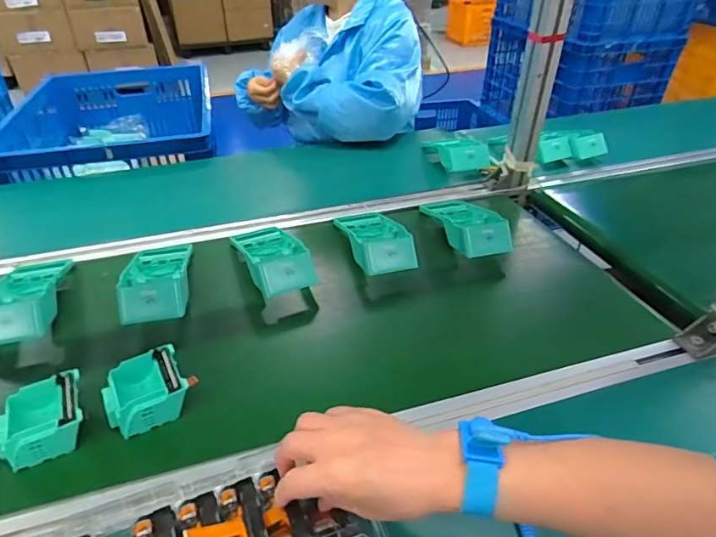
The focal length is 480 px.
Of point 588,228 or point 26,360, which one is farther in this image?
point 588,228

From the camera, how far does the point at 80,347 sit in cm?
59.0

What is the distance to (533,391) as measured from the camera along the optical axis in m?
0.56

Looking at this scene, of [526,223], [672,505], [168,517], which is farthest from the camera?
[526,223]

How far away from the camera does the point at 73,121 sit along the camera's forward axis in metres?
1.59

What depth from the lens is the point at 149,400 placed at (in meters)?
0.48

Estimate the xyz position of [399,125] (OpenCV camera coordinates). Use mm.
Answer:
(96, -334, 1117)

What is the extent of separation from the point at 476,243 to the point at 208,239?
433 millimetres

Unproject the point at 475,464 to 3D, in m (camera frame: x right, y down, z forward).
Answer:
(0.077, 0.129, 0.317)

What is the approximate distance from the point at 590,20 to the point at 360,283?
1900 millimetres

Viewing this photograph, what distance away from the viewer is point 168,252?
728mm

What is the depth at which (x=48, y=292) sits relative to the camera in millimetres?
602

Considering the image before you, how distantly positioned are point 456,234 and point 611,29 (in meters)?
1.88

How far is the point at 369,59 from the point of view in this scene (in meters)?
1.10

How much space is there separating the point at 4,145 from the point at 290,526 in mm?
1224

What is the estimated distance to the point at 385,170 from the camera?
43.93 inches

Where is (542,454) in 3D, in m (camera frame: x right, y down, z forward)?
(0.121, 0.122, 0.319)

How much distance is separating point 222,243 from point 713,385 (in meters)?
0.69

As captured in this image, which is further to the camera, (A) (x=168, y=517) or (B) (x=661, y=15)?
(B) (x=661, y=15)

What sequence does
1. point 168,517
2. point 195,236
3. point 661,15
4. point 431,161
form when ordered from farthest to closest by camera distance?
1. point 661,15
2. point 431,161
3. point 195,236
4. point 168,517

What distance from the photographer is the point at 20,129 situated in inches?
49.06

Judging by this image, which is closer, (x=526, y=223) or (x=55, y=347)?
(x=55, y=347)

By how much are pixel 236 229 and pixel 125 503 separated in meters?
0.49
